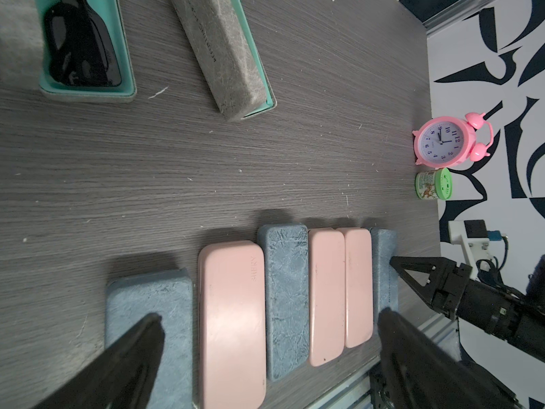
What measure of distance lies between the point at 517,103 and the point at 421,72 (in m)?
0.219

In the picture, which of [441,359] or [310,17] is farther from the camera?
[310,17]

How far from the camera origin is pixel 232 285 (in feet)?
0.746

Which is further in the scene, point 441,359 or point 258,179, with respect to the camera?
point 258,179

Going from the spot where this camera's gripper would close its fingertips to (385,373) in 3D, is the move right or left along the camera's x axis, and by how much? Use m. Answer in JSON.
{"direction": "right", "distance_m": 0.046}

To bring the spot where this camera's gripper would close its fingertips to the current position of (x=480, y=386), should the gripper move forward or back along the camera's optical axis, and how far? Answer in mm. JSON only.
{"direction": "back", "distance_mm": 39}

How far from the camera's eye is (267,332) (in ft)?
0.834

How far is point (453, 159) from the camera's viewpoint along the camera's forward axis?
495mm

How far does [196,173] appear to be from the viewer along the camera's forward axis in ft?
0.805

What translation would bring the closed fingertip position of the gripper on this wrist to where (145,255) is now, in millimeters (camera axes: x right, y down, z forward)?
(-117, -3, 117)

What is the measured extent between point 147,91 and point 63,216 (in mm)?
129

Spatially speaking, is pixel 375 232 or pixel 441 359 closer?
pixel 441 359

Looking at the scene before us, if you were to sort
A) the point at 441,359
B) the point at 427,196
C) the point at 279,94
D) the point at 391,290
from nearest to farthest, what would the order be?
the point at 441,359, the point at 279,94, the point at 391,290, the point at 427,196

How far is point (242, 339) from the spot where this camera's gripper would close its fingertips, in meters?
0.156

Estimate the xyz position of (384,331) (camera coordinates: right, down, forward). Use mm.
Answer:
(43, 46, 91)

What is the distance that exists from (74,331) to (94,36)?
0.230 meters

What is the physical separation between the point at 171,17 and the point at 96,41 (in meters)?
0.086

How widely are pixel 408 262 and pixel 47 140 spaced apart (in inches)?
18.74

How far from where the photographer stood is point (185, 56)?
243 millimetres

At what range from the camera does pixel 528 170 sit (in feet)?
1.770

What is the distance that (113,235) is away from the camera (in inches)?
7.84

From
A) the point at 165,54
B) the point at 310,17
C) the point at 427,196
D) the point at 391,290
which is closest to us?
the point at 165,54

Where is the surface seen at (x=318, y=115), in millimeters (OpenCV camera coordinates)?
(73, -134, 365)

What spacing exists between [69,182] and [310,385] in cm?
36.8

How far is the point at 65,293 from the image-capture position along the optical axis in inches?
7.05

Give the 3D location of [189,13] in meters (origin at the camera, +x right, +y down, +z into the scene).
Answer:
(-0.079, -0.170, 0.210)

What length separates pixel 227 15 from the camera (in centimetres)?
18.7
